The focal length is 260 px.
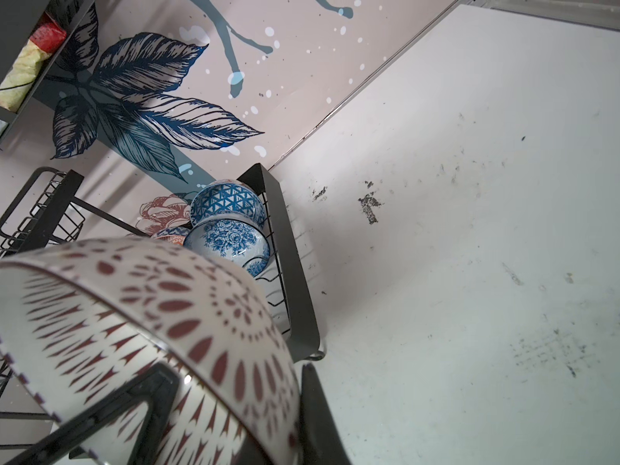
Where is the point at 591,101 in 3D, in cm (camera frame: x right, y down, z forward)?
(26.3, -11.6, 26.5)

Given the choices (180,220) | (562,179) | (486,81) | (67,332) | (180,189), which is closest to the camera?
(67,332)

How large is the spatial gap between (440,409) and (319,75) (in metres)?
0.490

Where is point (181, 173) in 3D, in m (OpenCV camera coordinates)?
(-0.269, -0.115, 0.525)

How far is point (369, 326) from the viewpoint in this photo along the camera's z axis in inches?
11.02

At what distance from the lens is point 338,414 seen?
258 mm

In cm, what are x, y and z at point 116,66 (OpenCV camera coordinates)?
(-30.6, -24.5, 38.6)

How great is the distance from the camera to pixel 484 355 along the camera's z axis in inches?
8.74

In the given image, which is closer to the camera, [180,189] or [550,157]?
[550,157]

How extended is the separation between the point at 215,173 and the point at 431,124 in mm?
410

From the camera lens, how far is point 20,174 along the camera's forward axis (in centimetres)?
43.4

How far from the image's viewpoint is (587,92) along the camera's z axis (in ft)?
0.887

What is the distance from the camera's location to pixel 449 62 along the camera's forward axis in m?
0.384

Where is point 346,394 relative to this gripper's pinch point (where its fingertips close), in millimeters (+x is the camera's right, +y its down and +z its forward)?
(43, 100, 167)

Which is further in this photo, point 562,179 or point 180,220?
point 180,220

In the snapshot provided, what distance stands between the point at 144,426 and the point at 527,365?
0.828 feet

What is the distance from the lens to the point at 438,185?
309mm

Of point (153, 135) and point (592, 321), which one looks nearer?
point (592, 321)

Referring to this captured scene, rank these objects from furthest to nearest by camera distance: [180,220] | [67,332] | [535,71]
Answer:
1. [180,220]
2. [535,71]
3. [67,332]

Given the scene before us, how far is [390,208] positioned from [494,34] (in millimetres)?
265

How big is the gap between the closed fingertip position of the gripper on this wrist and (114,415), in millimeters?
81

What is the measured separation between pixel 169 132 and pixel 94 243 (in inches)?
19.40

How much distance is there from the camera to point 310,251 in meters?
0.369

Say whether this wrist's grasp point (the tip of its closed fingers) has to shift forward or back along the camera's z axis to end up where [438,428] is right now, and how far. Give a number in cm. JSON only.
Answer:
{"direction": "forward", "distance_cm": 12.1}

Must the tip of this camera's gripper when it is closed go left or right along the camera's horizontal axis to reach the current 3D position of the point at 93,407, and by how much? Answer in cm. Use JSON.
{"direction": "left", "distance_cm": 8.3}

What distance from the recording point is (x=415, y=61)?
425mm

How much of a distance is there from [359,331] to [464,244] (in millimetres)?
132
